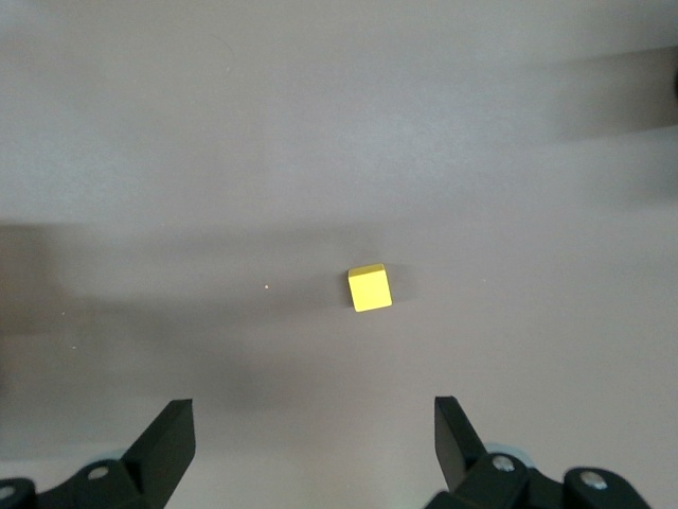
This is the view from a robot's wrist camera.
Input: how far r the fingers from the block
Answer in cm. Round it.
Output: about 38 cm
